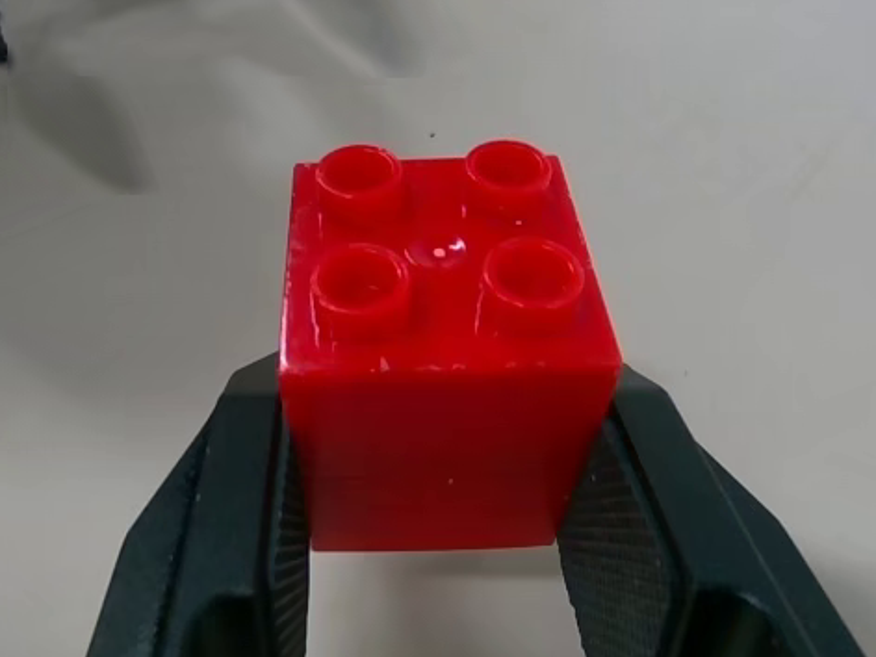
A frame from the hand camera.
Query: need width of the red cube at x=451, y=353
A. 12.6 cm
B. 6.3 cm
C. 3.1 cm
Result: C
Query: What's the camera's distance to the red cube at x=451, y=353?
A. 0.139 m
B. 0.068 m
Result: B
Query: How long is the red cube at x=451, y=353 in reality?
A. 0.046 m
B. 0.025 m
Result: A
